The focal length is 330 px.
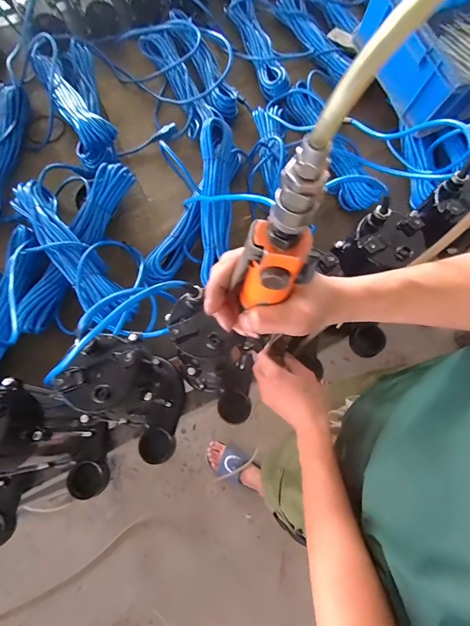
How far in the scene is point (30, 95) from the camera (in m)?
0.80

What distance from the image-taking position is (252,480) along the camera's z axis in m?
1.21

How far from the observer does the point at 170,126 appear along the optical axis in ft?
2.43

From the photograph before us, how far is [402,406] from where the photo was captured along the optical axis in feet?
1.20

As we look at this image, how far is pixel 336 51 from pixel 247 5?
0.28 metres

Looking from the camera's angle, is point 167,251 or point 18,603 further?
point 18,603

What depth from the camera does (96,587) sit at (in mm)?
1209

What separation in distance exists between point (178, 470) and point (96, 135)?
1.16 metres

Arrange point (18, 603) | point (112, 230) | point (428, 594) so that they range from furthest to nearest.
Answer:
point (18, 603) > point (112, 230) > point (428, 594)

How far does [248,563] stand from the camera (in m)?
1.20

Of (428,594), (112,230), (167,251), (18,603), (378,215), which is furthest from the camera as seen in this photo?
(18,603)

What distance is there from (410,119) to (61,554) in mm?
1767

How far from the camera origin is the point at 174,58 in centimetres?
79.3

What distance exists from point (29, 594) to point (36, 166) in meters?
1.44

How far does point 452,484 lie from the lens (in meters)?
0.27

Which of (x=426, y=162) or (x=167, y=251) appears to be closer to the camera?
(x=167, y=251)

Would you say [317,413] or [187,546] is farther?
[187,546]

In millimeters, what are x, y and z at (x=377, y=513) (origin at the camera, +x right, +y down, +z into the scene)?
(146, 206, 335)

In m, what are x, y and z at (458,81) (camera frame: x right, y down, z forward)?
(0.400, -0.416, 0.587)

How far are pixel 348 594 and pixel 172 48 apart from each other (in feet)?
3.54

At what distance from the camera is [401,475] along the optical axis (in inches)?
12.46

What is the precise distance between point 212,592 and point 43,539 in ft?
2.12

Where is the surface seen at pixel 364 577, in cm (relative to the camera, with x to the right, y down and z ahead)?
(12.6, 25.8, 31.8)
